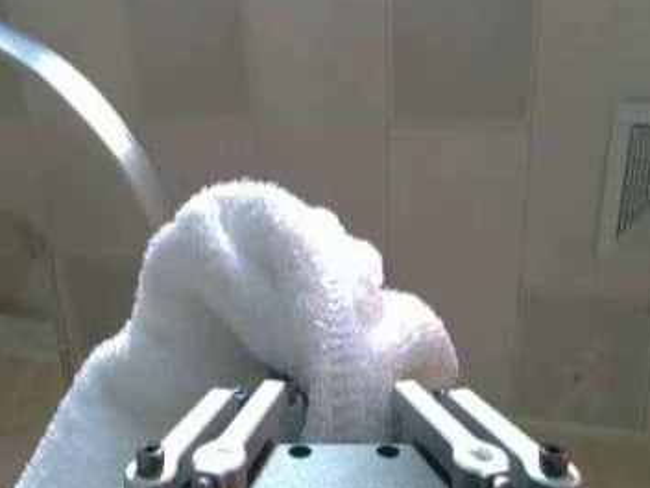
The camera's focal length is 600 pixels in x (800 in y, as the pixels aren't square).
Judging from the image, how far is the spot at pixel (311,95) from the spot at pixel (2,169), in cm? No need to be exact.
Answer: 91 centimeters.
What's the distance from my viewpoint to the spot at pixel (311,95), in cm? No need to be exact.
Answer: 138 centimeters.
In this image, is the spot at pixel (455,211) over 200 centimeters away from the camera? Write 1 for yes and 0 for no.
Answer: 0
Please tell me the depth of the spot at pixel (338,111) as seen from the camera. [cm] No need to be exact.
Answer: 138 centimeters.
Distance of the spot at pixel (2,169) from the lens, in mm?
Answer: 1622 millimeters.
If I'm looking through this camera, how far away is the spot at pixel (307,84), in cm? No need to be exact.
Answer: 137 centimeters.
